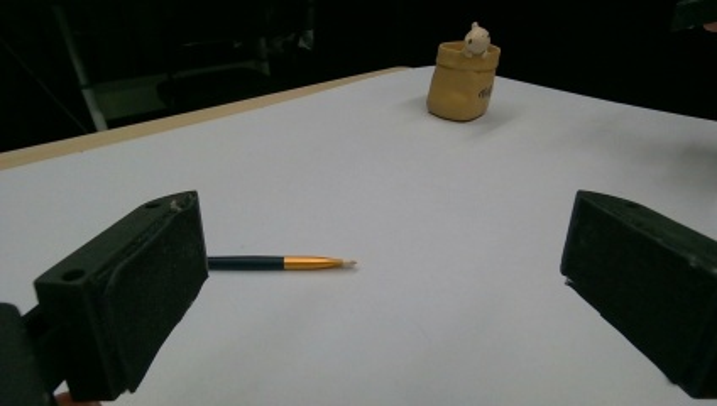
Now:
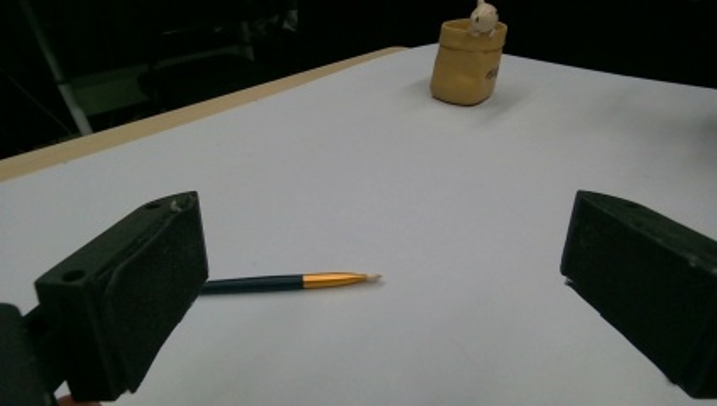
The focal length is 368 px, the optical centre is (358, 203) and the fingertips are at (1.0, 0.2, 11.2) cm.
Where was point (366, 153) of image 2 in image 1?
[358, 157]
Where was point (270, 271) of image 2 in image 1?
[254, 252]
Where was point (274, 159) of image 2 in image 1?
[272, 159]
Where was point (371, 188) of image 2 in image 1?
[359, 188]
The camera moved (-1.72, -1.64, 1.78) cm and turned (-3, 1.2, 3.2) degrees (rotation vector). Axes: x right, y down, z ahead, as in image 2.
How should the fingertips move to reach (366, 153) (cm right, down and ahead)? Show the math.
In image 1: (358, 157)
Lens distortion: small
With the camera's turn undone = (358, 157) rotated by (3, -1.2, -3.2) degrees = (347, 138)
Shift in x = 347 - 366 = -19 px
Pixels from centre = 347 - 358 = -11 px
Depth = (focal length × move right - pixels from centre × move ahead) / shift = (368 × (-1.72) - (-11) × 1.78) / (-19) = (-632.96 - (-19.58)) / (-19) = -613.38 / (-19) = 32.3 cm
Right of the camera = (x - centre x) × depth / focal length = (366 - 358) × 32.3 / 368 = 0.7 cm
Down from the camera = (y - centre y) × depth / focal length = (153 - 203) × 32.3 / 368 = -4.4 cm
Offset = (right, down, depth) - fingertips = (0.7, -4.4, 32.3) - (1.0, 0.2, 11.2) = (-0.3, -4.6, 21.1) cm
Between the fingers? no
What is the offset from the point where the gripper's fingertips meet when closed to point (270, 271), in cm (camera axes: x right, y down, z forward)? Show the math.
In image 1: (254, 252)
Lens distortion: small
With the camera's turn undone = (254, 252) rotated by (3, -1.2, -3.2) degrees = (249, 239)
Shift in y = 239 - 271 = -32 px
Pixels from centre = 239 - 203 = 36 px
Depth = (focal length × move down - pixels from centre × move ahead) / shift = (368 × (-1.64) - 36 × 1.78) / (-32) = (-603.52 - 64.08) / (-32) = -667.6 / (-32) = 20.9 cm
Right of the camera = (x - centre x) × depth / focal length = (270 - 358) × 20.9 / 368 = -5.0 cm
Down from the camera = (y - centre y) × depth / focal length = (271 - 203) × 20.9 / 368 = 3.9 cm
Offset = (right, down, depth) - fingertips = (-5.0, 3.9, 20.9) - (1.0, 0.2, 11.2) = (-6.0, 3.7, 9.7) cm
Between the fingers? no
